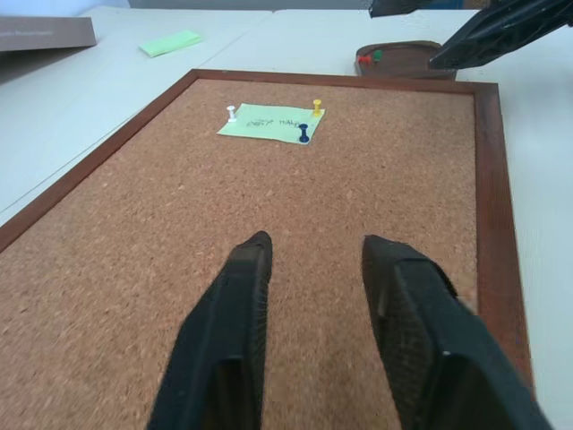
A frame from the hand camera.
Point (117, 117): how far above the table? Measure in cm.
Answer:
0.0 cm.
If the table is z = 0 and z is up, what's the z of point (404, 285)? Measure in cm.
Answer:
9.2 cm.
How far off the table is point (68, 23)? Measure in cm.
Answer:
3.8 cm.
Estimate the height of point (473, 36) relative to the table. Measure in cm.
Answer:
8.5 cm.
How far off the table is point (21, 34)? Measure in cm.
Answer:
4.5 cm.
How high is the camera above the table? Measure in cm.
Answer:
15.1 cm.
